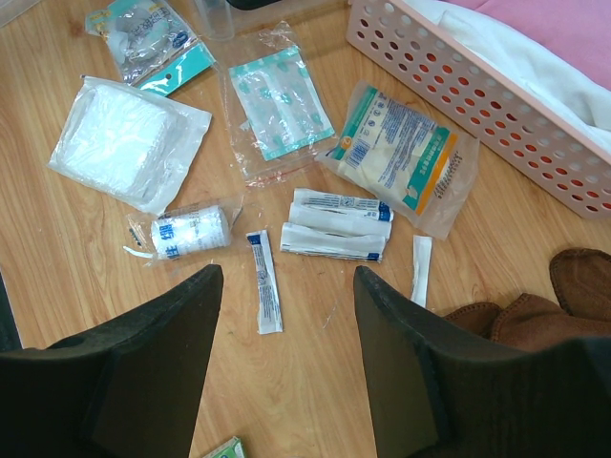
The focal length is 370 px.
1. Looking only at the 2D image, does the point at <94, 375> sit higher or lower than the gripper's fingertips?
lower
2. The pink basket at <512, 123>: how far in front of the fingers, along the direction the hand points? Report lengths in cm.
15.6 cm
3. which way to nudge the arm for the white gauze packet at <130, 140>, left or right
left
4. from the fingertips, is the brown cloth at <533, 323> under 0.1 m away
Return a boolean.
false
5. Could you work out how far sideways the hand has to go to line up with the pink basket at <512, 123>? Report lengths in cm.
16.3 cm to the right
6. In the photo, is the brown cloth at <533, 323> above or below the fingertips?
below
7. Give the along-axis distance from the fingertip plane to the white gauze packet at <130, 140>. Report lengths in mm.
163 mm
